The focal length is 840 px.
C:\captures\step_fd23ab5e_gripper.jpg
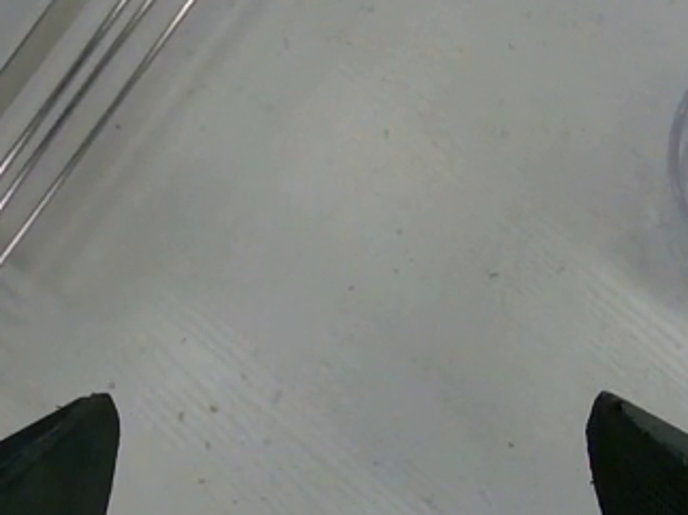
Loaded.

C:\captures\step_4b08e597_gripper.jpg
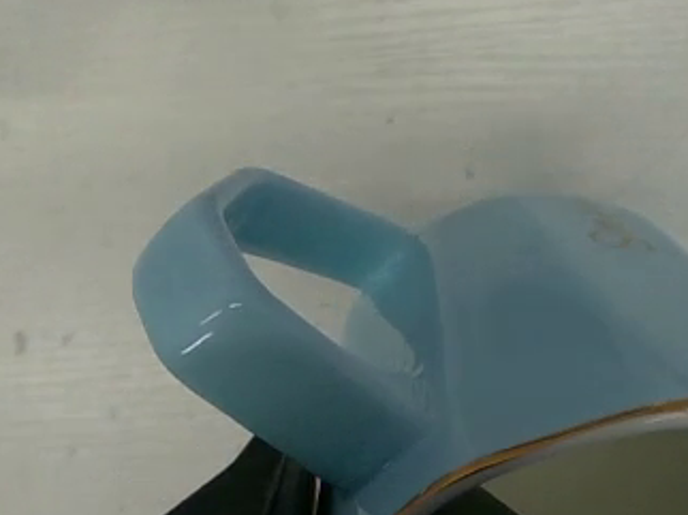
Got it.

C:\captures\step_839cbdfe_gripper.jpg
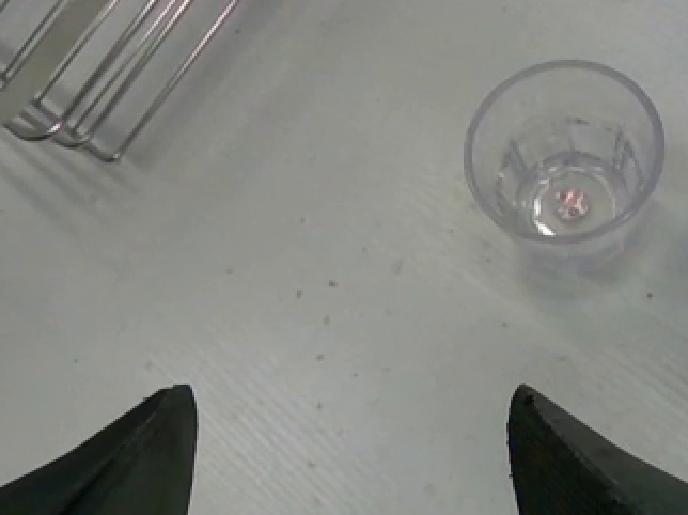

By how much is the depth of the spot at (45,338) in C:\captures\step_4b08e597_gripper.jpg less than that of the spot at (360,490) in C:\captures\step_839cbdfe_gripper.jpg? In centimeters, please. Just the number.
7.2

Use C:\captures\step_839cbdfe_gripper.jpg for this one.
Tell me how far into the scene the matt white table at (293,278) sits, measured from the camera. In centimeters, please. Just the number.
36.3

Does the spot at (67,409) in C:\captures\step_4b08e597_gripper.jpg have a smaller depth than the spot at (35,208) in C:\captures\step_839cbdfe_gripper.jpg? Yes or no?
Yes

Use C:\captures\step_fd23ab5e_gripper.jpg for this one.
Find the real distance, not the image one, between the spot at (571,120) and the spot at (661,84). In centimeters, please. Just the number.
3.8

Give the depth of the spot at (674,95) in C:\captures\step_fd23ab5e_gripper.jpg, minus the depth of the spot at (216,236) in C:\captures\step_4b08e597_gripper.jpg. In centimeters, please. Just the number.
23.8

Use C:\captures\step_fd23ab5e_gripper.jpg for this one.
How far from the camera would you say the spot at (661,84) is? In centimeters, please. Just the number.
33.9

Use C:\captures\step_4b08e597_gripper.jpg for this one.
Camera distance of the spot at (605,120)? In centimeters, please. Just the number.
22.6

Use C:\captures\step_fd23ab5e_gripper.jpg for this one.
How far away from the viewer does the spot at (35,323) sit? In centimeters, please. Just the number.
39.2

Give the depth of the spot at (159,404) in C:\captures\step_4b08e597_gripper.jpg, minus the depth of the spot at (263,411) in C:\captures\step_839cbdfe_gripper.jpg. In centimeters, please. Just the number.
-9.4

